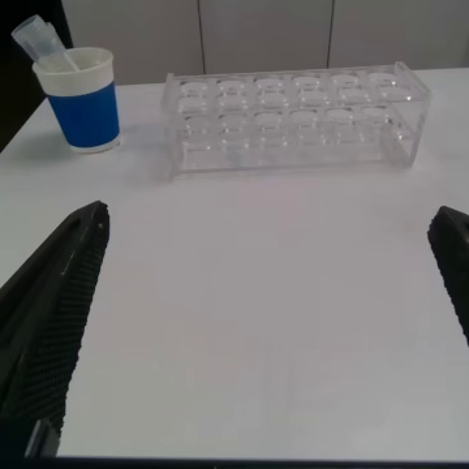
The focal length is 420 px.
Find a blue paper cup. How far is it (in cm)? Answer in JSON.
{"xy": [78, 90], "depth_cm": 40.7}
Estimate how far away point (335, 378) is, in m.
0.244
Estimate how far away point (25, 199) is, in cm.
39.9
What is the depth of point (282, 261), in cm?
31.9
